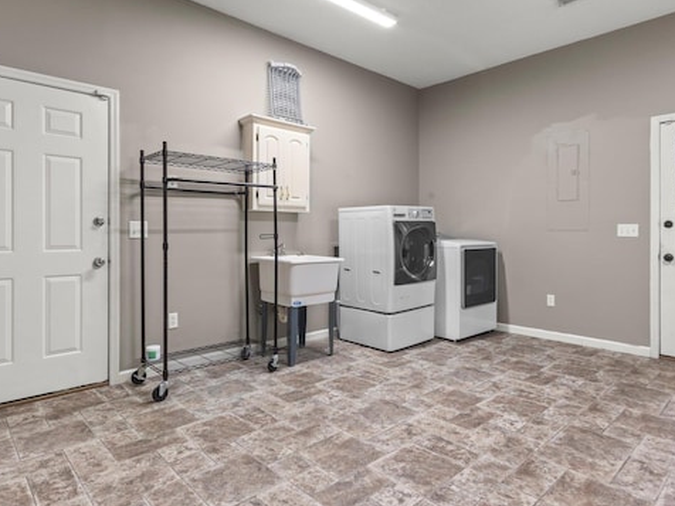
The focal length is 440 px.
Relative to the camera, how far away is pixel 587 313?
4.21 meters

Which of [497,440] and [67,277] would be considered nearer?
[497,440]

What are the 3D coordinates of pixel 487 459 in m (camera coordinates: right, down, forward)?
(0.73, 1.00, 2.15)

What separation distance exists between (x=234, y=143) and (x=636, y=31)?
3717 mm

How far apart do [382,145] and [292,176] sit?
1540 mm

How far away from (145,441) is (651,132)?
4.52m

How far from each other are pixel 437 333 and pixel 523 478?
8.40ft

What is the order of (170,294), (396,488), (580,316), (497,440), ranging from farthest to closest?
(580,316)
(170,294)
(497,440)
(396,488)

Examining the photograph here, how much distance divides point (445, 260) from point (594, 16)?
2490 mm

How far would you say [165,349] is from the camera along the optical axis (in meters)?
2.93

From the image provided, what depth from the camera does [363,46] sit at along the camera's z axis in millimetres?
4323

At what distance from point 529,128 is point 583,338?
219cm

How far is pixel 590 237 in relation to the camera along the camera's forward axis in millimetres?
4187

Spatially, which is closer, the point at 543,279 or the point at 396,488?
the point at 396,488

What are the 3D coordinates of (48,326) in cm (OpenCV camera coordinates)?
(-190, 48, 292)

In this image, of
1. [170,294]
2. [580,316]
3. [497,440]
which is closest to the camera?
[497,440]

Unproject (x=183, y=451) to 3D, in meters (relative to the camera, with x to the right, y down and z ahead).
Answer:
(-0.77, 0.99, 2.23)

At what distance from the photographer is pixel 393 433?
2430mm

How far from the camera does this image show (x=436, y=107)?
5402mm

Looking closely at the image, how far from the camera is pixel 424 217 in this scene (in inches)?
167

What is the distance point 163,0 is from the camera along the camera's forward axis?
3.36 metres

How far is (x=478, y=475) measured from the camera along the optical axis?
2.01 metres

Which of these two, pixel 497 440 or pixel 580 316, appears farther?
pixel 580 316
